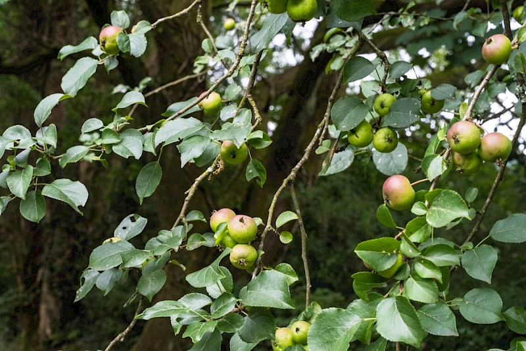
> need distance the green leaf @ (267, 291) to the apple cluster @ (235, 236)
8.1 cm
> Can you tell me whether the apple cluster @ (235, 236) or point (404, 110) is closer to the camera?
the apple cluster @ (235, 236)
> Please tell me the depth of point (502, 45) as seen from the camera.
99.2 cm
> Can you tell how far the crab apple @ (398, 192) is from the camera?
91.6 cm
